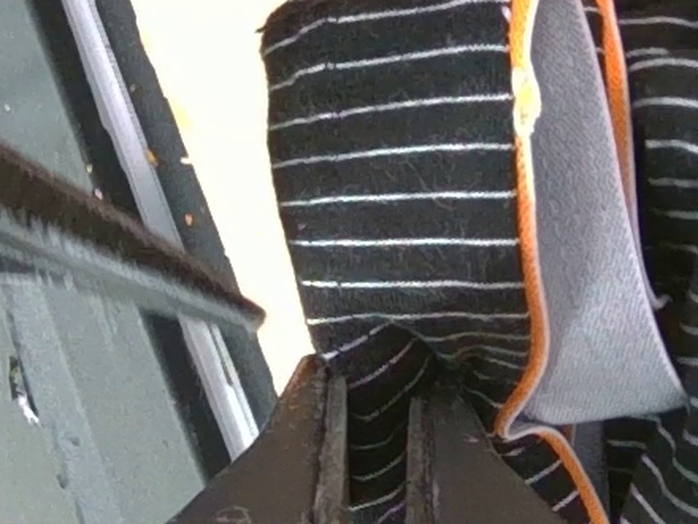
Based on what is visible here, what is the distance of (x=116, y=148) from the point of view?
27.6 centimetres

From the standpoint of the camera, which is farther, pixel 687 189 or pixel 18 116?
pixel 18 116

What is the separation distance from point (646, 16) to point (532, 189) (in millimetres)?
44

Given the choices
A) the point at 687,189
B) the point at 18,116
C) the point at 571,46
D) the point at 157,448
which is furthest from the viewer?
the point at 18,116

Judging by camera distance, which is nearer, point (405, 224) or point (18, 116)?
point (405, 224)

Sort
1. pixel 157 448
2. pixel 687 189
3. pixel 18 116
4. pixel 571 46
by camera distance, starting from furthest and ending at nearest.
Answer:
pixel 18 116 → pixel 157 448 → pixel 687 189 → pixel 571 46

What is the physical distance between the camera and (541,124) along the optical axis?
4.53 inches

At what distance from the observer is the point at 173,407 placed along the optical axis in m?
0.255

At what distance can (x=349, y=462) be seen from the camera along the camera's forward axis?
10.5cm

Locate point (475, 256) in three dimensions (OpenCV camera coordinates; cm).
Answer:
(1.5, -0.1, 11.9)

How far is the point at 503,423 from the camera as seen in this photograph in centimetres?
13.0

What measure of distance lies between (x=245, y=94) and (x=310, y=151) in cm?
9.0

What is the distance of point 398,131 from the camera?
121mm

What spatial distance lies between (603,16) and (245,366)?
5.98 inches

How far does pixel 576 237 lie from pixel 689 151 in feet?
0.084

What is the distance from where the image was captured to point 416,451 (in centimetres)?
10.5

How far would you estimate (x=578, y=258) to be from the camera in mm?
122

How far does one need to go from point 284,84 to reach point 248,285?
0.327ft

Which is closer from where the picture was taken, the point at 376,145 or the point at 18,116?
the point at 376,145

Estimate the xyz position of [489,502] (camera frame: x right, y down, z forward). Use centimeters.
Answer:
(1.3, 2.1, 9.0)

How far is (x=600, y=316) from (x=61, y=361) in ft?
0.650

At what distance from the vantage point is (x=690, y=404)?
0.140 meters

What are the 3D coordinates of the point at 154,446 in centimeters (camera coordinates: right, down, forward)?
(-4.9, 4.7, 26.3)
